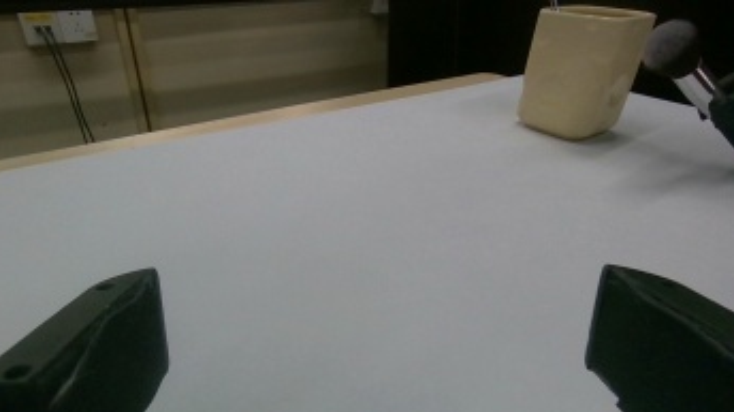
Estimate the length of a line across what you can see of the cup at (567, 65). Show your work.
True span: about 9.6 cm
Endpoints: (530, 56), (632, 81)
Span in pixels = sqrt((632 - 530)^2 + (81 - 56)^2) = 105 px
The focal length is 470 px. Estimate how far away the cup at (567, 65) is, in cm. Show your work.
Depth = focal length * true span / span in pixels = 470 * 9.6 / 105 = 43.0 cm
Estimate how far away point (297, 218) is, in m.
0.318
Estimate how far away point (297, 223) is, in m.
0.312
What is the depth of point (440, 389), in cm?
20.0
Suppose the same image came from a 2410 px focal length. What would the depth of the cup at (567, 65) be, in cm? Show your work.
Depth = focal length * true span / span in pixels = 2410 * 9.6 / 105 = 220.3 cm
